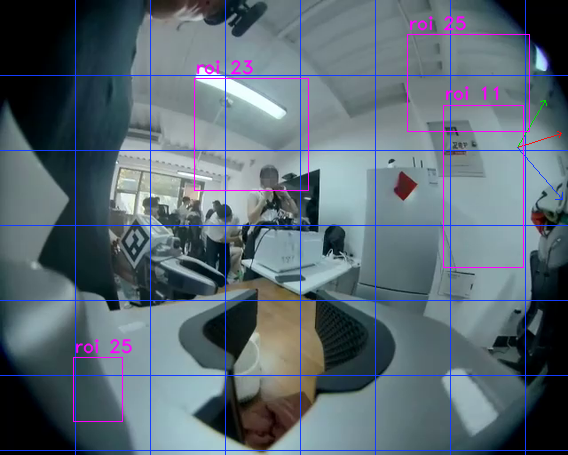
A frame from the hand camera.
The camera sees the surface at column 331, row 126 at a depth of 1.73 m.
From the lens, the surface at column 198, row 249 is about 2.23 m away.
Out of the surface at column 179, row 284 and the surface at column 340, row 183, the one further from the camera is the surface at column 340, row 183.
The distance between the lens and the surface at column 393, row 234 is 0.77 m.
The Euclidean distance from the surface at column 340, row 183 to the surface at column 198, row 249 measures 2.61 m.
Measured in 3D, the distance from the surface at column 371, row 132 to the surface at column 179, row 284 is 2.08 m.
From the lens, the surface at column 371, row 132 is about 1.30 m away.
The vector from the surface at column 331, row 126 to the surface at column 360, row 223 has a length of 1.54 m.
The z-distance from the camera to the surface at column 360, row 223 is 1.44 m.
